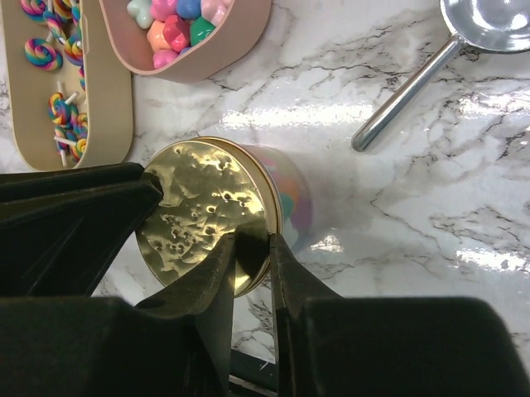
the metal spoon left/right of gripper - right
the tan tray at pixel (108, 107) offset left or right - left 4 in
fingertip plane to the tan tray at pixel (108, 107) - 5 in
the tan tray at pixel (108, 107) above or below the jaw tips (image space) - above
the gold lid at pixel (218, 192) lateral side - left
